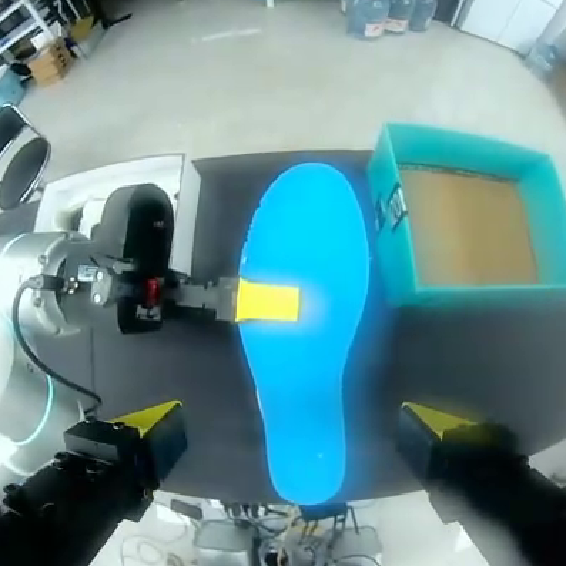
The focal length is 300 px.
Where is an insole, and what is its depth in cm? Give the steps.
Position in the image: (307, 244)
Endpoints: (240, 331), (354, 334)
Size in the image = √((354 − 240)² + (334 − 331)²) = 114 px
Physical size ≈ 7.6 cm
Distance = focal length × physical size / size in the image = 300 × 7.6 / 114 = 20.0 cm
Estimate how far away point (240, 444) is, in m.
0.502
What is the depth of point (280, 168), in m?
0.571
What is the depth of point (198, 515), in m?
1.121
